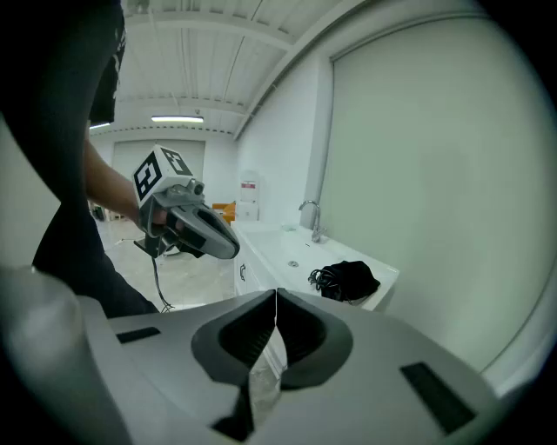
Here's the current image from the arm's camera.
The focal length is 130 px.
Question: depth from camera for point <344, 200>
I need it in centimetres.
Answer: 85.0 centimetres

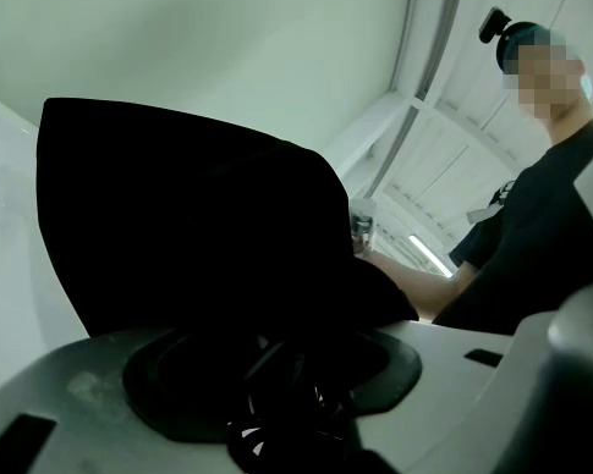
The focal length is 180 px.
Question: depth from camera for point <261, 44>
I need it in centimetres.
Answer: 34.8 centimetres

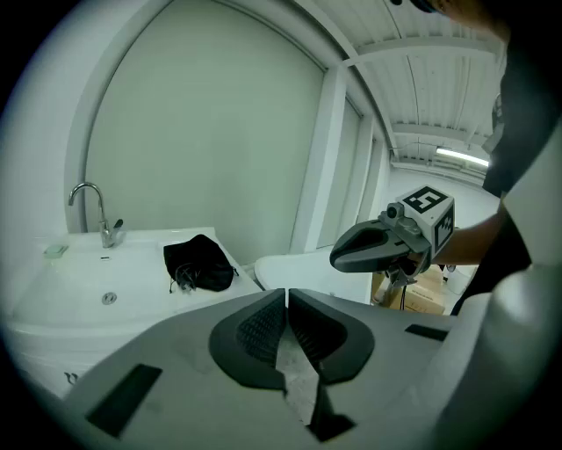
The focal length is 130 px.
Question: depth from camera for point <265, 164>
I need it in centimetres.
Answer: 89.8 centimetres

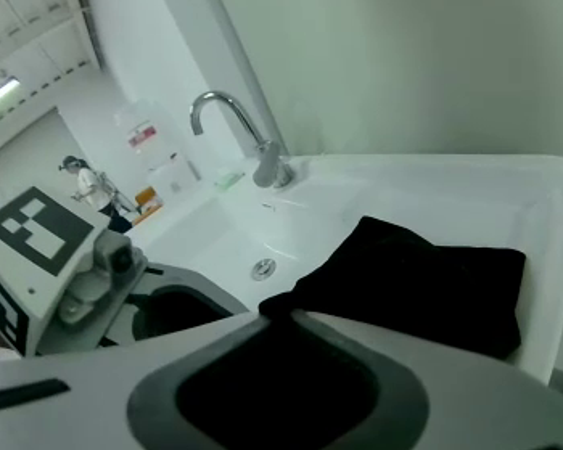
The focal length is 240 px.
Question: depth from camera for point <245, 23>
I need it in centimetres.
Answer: 53.2 centimetres

